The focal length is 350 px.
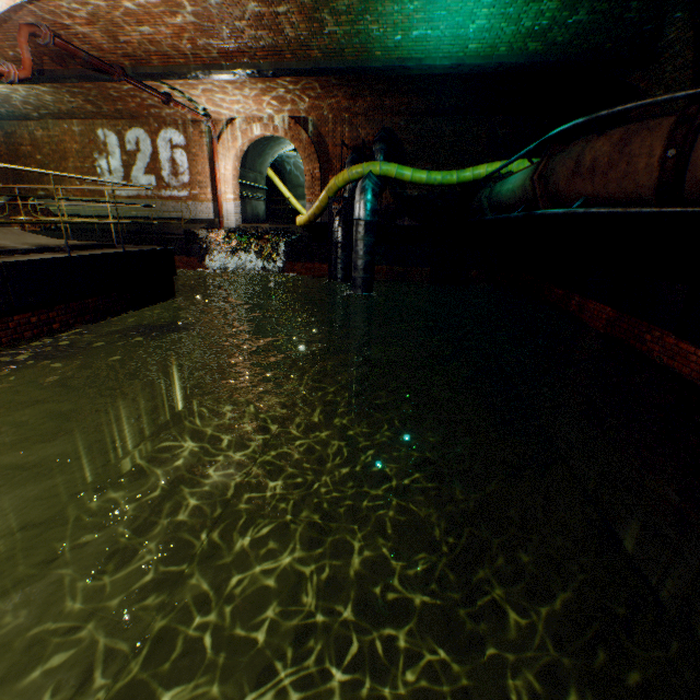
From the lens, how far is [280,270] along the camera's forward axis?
43.5 feet

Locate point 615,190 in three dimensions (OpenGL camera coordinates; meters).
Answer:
(3.19, 1.91, -4.21)

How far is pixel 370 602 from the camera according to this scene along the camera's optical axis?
595 centimetres

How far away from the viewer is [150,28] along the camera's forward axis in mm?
7930

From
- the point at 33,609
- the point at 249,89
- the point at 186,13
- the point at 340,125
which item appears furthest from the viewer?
the point at 340,125

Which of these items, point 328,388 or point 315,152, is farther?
point 315,152

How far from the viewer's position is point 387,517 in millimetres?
7457

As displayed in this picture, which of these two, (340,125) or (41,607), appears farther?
(340,125)

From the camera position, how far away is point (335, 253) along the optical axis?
39.0ft

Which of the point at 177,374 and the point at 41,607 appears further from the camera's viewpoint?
the point at 177,374

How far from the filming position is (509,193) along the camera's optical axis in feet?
24.1

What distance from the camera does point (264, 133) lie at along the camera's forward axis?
14.1 metres

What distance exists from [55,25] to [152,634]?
12.6m

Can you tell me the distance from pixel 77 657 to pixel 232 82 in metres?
14.1

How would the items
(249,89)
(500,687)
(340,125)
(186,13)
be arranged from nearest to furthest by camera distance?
(500,687) → (186,13) → (249,89) → (340,125)

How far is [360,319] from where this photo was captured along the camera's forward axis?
404 inches

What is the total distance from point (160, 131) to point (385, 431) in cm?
1502

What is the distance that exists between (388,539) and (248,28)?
1131 centimetres

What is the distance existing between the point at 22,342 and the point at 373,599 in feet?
23.1

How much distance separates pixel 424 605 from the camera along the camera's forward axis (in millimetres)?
5871

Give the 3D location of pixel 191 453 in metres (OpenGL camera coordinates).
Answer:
(-3.91, -2.55, -8.65)

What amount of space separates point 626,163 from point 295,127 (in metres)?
12.6

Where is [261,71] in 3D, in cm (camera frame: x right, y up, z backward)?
(-226, 716, -900)
